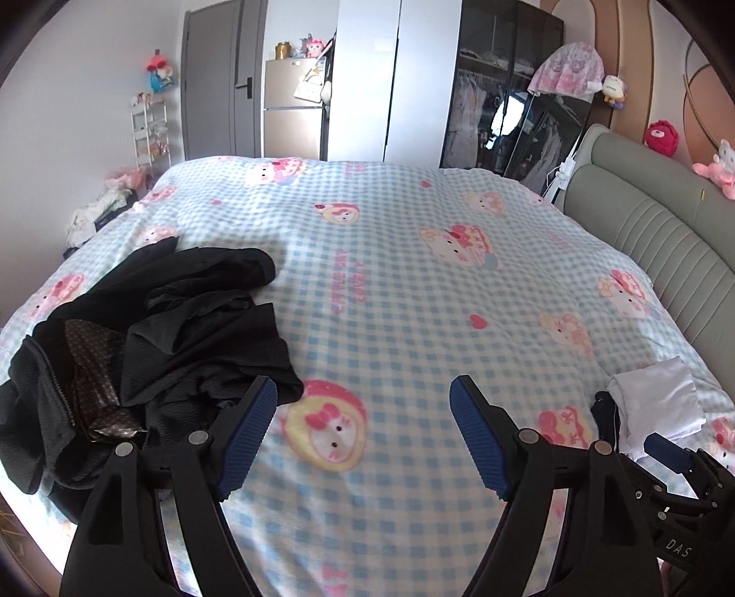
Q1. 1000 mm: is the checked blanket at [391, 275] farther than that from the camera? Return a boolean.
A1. False

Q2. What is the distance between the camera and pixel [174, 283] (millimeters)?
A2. 400

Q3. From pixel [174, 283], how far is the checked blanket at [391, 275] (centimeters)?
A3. 41

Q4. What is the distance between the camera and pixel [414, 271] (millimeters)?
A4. 588

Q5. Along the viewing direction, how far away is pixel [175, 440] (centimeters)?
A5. 21

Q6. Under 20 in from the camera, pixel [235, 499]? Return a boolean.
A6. True

